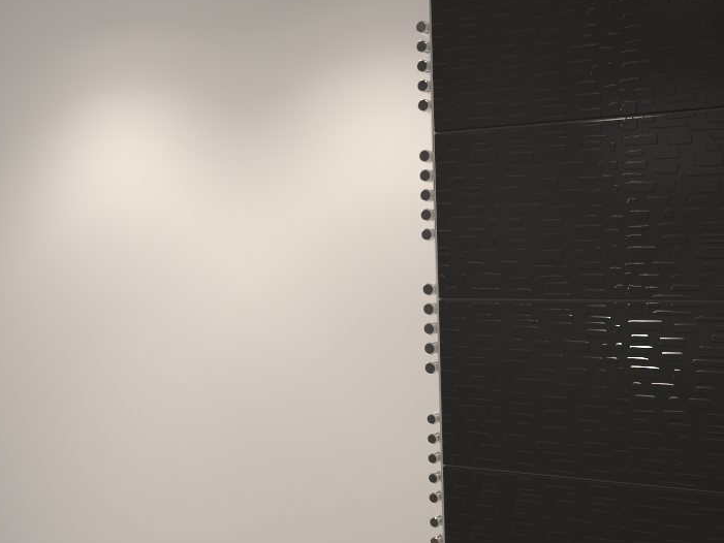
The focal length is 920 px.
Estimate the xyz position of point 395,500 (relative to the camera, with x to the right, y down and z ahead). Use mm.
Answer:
(104, 724, 2933)

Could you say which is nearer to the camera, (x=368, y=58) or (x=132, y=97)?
(x=368, y=58)

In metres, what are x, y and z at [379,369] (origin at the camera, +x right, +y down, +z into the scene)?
(0.06, 0.31, 2.94)

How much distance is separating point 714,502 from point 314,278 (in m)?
1.84

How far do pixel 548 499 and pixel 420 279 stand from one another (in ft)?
4.70

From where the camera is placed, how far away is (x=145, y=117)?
11.0ft

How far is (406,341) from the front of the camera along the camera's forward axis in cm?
289

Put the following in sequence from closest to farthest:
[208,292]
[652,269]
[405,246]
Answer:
[652,269]
[405,246]
[208,292]

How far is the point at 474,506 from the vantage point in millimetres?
1530

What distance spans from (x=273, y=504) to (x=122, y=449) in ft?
2.24

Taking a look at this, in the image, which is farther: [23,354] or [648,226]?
[23,354]

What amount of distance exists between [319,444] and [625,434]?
1761mm

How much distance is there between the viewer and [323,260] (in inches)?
119

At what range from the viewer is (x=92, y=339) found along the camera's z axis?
3.50 metres

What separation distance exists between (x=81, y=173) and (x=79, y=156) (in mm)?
69

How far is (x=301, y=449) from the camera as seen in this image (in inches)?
122

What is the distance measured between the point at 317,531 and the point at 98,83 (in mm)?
1831

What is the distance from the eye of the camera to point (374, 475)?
2.96m

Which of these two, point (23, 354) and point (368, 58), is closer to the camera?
point (368, 58)

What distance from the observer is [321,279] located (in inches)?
119

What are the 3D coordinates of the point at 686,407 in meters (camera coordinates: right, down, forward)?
(0.48, 0.20, 1.37)

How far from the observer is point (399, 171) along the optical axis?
288cm

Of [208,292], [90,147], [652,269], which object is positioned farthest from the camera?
[90,147]
